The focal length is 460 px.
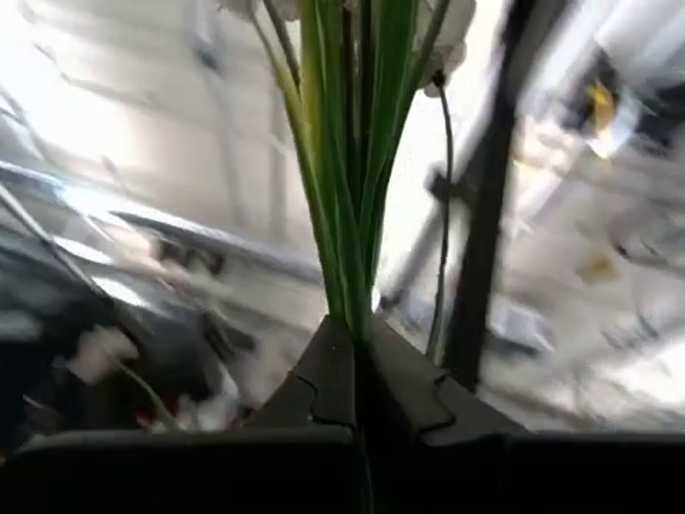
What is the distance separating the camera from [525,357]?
155.13 inches

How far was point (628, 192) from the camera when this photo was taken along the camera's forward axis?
7.486 feet

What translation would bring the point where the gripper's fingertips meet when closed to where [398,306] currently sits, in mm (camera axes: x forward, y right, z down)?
(2692, 330, 277)

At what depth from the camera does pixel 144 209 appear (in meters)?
3.479

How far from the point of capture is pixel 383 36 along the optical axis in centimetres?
9.9

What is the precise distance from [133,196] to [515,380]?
3.560 metres

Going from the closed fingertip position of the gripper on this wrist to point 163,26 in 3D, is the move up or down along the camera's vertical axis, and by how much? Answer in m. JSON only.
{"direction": "up", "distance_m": 1.192}

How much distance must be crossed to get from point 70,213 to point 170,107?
1.606 meters

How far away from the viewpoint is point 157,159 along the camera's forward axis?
307.2 cm

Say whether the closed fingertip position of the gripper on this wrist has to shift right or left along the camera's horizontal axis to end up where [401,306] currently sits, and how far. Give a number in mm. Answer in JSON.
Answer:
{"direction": "right", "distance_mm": 348}

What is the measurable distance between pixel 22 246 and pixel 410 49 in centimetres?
477.3

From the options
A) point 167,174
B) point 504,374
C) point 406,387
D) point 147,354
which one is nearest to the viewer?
point 406,387

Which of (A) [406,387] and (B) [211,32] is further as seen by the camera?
(B) [211,32]

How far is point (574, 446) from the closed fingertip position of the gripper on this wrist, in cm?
7.5

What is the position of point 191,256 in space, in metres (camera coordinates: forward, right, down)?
(3.790, -1.256, -0.005)

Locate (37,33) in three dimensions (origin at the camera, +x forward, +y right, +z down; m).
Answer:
(2.502, -1.712, -1.254)

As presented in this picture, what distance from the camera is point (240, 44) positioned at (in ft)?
7.530

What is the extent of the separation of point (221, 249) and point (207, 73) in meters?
1.507

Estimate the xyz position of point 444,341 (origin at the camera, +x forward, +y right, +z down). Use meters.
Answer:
(0.442, 0.096, 0.081)

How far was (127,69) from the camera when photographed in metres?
2.559

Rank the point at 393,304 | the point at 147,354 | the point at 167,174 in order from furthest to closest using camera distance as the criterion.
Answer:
1. the point at 167,174
2. the point at 393,304
3. the point at 147,354

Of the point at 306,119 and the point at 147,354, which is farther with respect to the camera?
the point at 147,354

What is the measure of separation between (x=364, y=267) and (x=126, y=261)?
4260mm

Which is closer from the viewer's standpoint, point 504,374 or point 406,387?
point 406,387

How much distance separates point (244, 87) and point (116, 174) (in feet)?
4.671

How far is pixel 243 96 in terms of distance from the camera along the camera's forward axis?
2.531m

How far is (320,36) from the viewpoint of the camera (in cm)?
9.8
